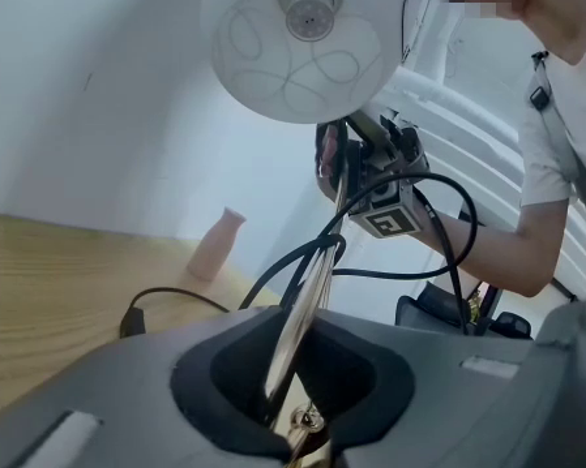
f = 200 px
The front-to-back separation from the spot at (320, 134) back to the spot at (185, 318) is 2.9in.
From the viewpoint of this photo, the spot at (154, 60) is 6.2in away.
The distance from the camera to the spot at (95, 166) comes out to 7.1in.
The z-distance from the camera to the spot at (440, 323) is 38.0in.
